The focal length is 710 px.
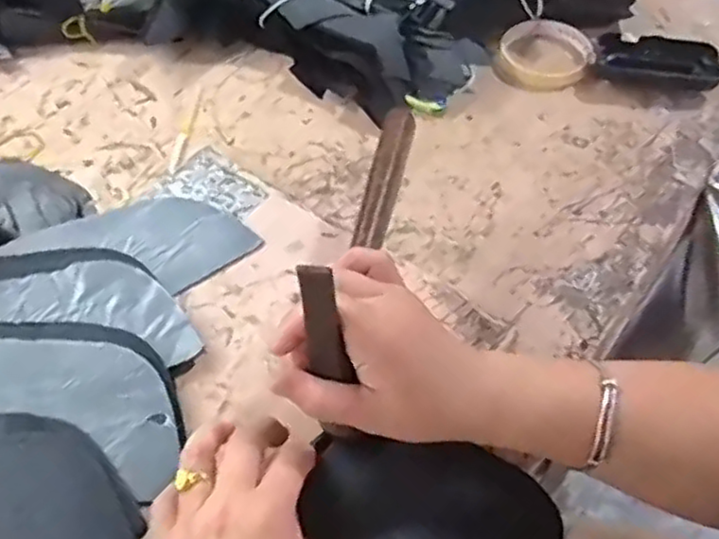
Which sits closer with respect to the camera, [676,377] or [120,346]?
[676,377]

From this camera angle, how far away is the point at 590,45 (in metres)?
0.65

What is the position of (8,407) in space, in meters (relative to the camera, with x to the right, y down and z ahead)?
(-0.208, 0.081, 0.441)

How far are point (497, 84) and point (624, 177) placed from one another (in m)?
0.15

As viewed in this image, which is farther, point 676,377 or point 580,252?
point 580,252

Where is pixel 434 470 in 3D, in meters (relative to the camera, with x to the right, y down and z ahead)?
(0.044, 0.116, 0.426)

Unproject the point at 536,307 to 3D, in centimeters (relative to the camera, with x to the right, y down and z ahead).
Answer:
(12.6, 2.7, 50.8)

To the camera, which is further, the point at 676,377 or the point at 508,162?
the point at 508,162

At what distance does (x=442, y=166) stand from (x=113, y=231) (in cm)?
26.3

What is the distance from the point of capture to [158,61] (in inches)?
26.66

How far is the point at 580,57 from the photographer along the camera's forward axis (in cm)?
65.2

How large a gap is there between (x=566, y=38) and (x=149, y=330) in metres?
0.47

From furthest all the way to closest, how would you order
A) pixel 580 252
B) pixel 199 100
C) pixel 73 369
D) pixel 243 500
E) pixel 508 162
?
pixel 199 100 > pixel 508 162 > pixel 580 252 > pixel 73 369 > pixel 243 500

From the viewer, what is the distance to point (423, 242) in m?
0.55

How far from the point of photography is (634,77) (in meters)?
0.63

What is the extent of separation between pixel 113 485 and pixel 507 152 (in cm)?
38.7

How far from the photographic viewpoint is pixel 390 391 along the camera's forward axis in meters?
0.36

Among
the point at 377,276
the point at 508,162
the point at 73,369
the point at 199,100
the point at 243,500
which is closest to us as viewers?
the point at 243,500

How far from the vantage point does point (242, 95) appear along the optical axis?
65.6cm

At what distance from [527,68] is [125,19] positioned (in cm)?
39.2

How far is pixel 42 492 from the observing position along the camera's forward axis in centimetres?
41.8

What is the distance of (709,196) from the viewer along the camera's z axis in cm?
57.4

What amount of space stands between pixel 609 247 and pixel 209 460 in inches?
12.80
